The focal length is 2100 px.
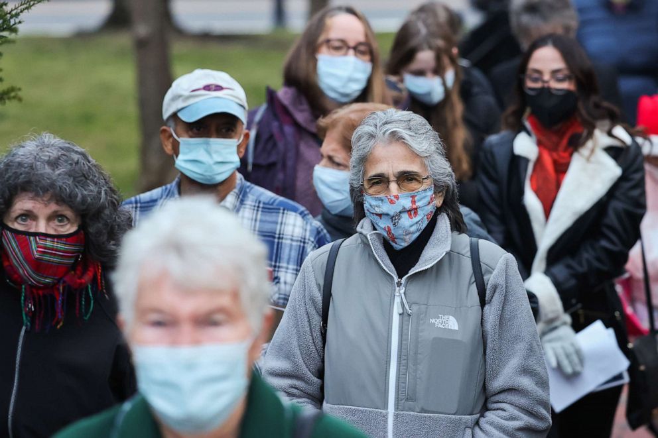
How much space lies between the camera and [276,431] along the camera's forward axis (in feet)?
15.8

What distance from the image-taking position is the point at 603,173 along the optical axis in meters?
10.2

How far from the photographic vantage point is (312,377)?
24.0 ft

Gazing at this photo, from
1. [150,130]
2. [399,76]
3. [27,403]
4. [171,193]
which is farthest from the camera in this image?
[150,130]

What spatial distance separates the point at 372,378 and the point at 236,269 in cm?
245

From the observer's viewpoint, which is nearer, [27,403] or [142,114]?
[27,403]

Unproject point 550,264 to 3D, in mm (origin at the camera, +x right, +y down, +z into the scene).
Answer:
(1083, 223, 10266)

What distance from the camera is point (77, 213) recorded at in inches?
295

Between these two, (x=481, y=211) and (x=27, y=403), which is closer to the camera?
(x=27, y=403)

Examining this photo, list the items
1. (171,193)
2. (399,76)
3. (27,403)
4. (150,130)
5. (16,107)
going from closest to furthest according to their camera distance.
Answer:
(27,403)
(171,193)
(399,76)
(150,130)
(16,107)

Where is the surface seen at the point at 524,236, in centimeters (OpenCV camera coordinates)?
(97, 9, 1045)

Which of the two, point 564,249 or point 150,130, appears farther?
point 150,130

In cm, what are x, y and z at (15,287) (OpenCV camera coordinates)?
(-111, 24, 744)

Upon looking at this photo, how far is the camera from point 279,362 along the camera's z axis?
7.30 metres

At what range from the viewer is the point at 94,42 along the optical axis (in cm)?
3694

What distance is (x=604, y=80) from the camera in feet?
42.6

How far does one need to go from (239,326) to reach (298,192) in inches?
229

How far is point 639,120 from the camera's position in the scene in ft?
39.0

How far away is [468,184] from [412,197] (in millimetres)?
4165

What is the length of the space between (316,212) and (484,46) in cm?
795

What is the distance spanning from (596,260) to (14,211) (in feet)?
11.9

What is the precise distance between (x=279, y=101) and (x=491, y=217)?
132cm

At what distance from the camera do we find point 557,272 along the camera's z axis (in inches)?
395
